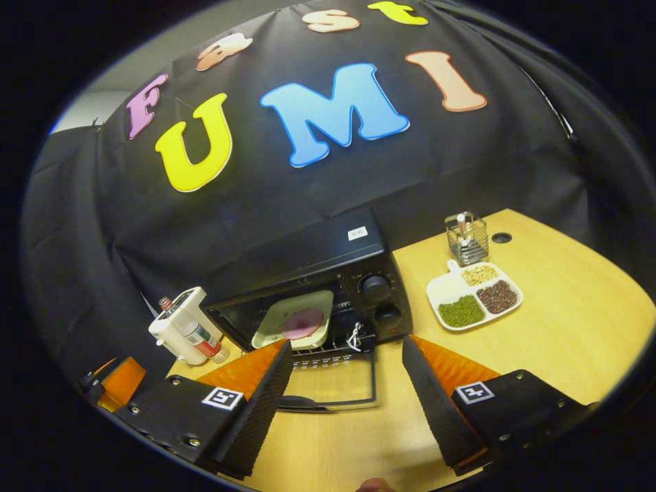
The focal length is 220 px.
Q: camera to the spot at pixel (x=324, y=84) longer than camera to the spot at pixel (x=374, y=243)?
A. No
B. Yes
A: B. Yes
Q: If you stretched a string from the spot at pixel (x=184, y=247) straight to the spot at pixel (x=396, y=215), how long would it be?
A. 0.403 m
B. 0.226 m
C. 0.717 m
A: C. 0.717 m
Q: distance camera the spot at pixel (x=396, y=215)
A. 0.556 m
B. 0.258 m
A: A. 0.556 m
